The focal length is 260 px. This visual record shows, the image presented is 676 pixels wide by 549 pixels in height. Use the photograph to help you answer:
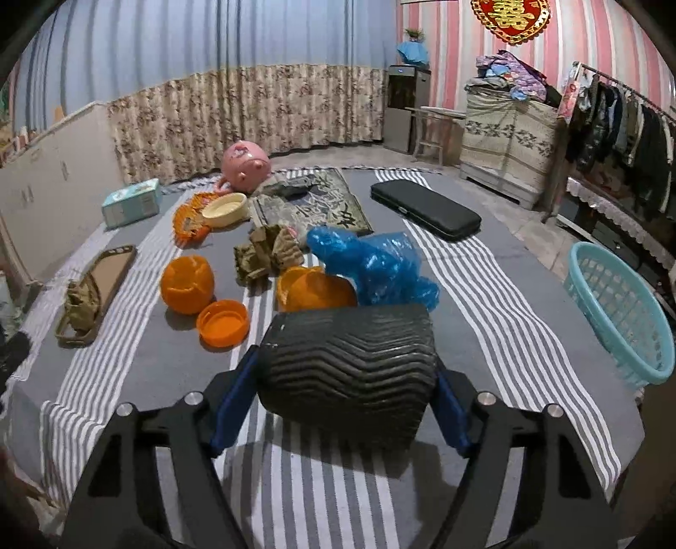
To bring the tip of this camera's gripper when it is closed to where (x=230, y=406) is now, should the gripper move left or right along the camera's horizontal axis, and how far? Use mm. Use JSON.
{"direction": "left", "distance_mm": 36}

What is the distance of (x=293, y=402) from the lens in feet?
0.309

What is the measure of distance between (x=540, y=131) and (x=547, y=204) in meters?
0.643

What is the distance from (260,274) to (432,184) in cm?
34.9

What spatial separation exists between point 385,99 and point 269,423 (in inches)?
125.29

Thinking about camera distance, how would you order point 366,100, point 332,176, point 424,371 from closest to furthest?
point 424,371 → point 332,176 → point 366,100

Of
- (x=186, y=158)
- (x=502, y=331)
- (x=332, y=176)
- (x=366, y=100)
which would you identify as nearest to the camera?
(x=502, y=331)

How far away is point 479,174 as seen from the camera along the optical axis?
183.3 cm

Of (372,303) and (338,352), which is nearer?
(338,352)

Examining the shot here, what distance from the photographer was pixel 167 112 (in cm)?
145.3

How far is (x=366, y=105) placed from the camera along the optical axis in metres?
2.441

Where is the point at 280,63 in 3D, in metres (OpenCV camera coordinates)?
(-0.536, -1.965, 1.747)

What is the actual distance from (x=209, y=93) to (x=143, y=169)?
844 mm

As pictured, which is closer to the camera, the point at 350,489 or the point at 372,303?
the point at 350,489

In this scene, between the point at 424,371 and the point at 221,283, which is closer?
the point at 424,371

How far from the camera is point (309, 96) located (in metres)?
2.123

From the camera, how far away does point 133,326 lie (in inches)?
7.02

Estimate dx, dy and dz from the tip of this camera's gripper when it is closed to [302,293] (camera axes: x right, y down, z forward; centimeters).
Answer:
(-2.5, -2.6, 3.6)

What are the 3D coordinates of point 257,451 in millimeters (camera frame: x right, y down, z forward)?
(-45, 96, 116)

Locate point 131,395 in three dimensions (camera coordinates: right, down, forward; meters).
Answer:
(-0.151, 0.086, 0.129)

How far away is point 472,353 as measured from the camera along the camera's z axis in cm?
16.7

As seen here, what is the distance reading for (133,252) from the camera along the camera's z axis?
0.253m

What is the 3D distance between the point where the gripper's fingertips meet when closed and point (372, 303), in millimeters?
37

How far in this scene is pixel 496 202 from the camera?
5.403ft

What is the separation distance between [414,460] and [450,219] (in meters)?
0.269

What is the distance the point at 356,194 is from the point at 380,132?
2.869m

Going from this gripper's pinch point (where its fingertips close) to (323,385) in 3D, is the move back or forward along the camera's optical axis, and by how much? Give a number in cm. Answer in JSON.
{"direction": "back", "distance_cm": 3.7}
